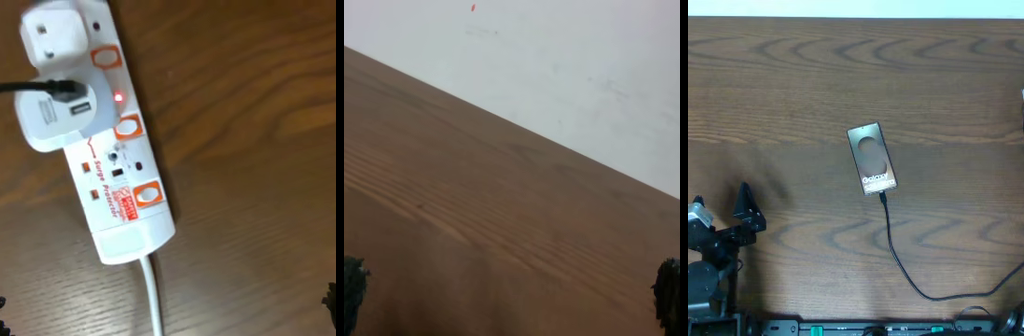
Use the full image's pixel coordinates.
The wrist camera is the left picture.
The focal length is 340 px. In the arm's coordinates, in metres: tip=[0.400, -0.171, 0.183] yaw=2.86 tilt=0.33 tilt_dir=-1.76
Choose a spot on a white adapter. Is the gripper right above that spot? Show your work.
White adapter: pixel (54, 116)
Where the gripper would land: (158, 210)
Error right in the image ≈ -0.069 m
Error up in the image ≈ 0.069 m
Image right, in the arm's axes = (cos(yaw), sin(yaw)) = (cos(2.86), sin(2.86)) = (-0.961, 0.278)
Image up, in the arm's axes = (-sin(yaw), cos(yaw)) = (-0.278, -0.961)
Move = error right × image right + error up × image up = -0.069 × (-0.961, 0.278) + 0.069 × (-0.278, -0.961) = (0.047, -0.085) m
Goal = tip + move = (0.400, -0.171) + (0.047, -0.085) = (0.447, -0.256) m
Length of the move = √(0.047² + (-0.085)²) = 0.097 m
Lined up (within 0.02 m)? 0.097 ≥ 0.02, so no
